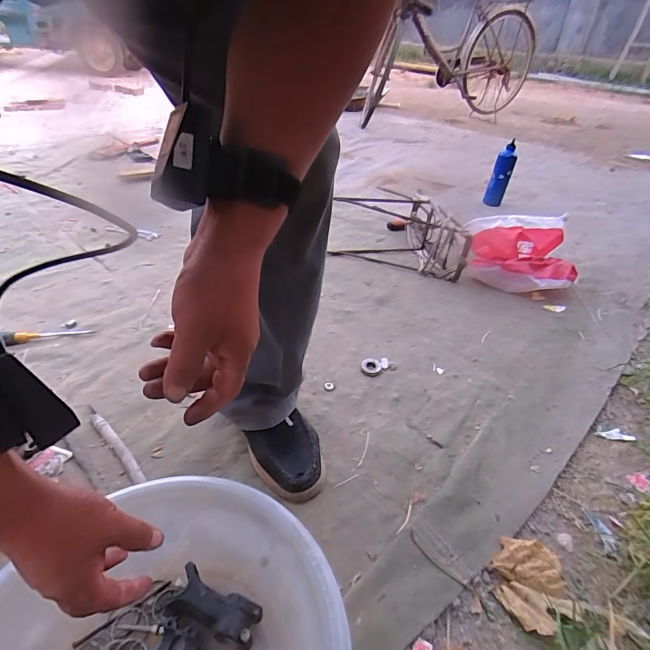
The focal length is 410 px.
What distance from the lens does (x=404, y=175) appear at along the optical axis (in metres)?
1.997

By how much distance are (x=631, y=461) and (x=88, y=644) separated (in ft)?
2.565

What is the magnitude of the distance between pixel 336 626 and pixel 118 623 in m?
0.250

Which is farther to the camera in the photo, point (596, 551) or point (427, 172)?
point (427, 172)

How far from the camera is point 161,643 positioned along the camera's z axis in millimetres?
426

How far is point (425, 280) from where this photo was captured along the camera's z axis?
1111 mm

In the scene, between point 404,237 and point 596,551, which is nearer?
point 596,551

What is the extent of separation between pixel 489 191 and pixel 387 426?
4.204ft

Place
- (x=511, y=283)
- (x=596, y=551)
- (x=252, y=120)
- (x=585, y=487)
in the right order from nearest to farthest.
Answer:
(x=252, y=120), (x=596, y=551), (x=585, y=487), (x=511, y=283)

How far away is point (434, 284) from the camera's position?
1.100m

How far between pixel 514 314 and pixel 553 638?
0.699 m

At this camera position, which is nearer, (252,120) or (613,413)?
(252,120)

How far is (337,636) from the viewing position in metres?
0.359

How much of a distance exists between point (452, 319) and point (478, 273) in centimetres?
21.7

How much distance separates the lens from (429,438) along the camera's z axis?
27.14 inches

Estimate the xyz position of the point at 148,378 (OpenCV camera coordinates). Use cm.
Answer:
(-14.8, 4.5, 34.3)

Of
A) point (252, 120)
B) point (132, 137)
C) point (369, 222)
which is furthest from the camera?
point (132, 137)

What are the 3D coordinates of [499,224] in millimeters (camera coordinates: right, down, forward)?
(485, -279, 1145)

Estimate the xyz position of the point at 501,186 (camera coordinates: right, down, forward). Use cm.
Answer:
(69.0, -54.0, 160.4)

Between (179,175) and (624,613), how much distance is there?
25.67 inches

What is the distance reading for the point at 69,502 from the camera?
0.310 m

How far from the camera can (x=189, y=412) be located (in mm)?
346

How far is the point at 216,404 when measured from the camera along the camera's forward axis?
34.4 cm
